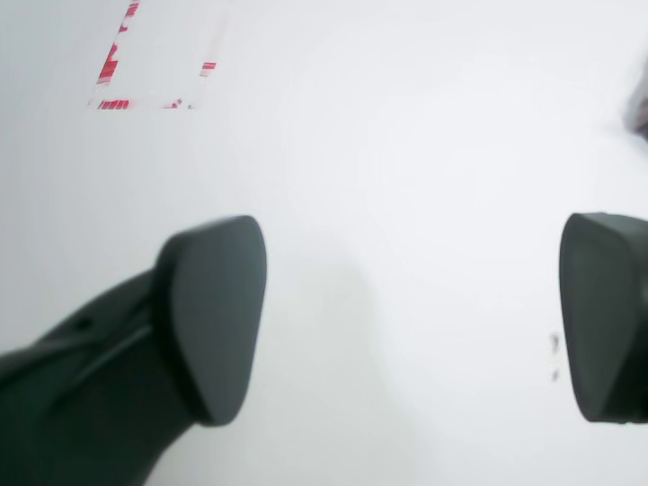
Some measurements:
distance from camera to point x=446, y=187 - 28.1 cm
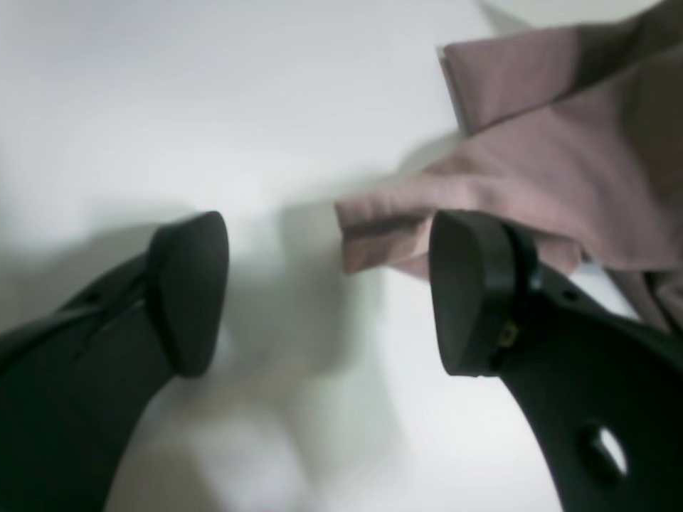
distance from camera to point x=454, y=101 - 19.1 cm
